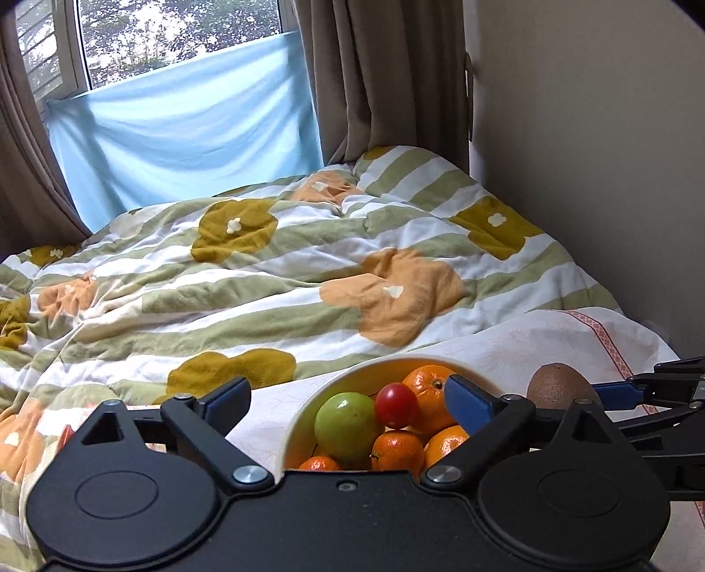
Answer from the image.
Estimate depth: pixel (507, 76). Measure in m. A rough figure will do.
0.83 meters
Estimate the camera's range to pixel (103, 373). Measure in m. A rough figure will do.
0.58 meters
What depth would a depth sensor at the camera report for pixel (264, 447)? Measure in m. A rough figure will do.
0.26 meters
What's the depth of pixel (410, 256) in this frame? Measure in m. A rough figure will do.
0.71 meters
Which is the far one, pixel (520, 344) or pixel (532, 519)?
pixel (520, 344)
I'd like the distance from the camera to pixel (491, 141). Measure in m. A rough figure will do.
1.06 meters
